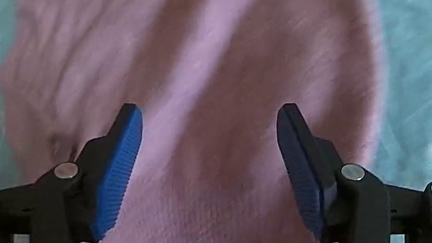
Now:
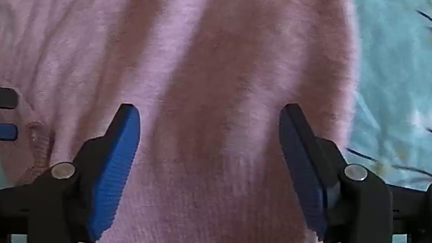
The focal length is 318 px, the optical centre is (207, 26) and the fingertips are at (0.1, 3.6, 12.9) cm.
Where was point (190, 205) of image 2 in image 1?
[212, 221]
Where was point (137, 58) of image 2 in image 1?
[164, 76]
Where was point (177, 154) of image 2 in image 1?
[201, 171]
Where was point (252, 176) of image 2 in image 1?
[275, 197]
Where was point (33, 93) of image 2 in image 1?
[55, 103]
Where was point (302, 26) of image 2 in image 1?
[331, 54]
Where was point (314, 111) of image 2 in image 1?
[339, 139]
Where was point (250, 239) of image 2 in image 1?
out of view
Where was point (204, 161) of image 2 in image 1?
[228, 180]
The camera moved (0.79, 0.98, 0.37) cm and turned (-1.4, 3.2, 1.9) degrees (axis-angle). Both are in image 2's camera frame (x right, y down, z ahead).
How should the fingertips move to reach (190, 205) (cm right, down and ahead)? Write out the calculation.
In image 1: (212, 221)
Lens distortion: too large to triangulate
Estimated depth ≈ 17.2 cm
Right of the camera ≈ -1.0 cm
Down from the camera ≈ 10.9 cm
From the fingertips = (right, down, depth) − fingertips = (-1.0, 10.9, 17.2) − (0.1, 3.6, 12.9) = (-1.1, 7.3, 4.3) cm
Between the fingers? no
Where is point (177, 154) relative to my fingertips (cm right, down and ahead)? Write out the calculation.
In image 1: (201, 171)
Lens distortion: too large to triangulate
Estimated depth ≈ 19.1 cm
Right of the camera ≈ -1.9 cm
Down from the camera ≈ 8.1 cm
From the fingertips = (right, down, depth) − fingertips = (-1.9, 8.1, 19.1) − (0.1, 3.6, 12.9) = (-2.0, 4.5, 6.2) cm
Between the fingers? no
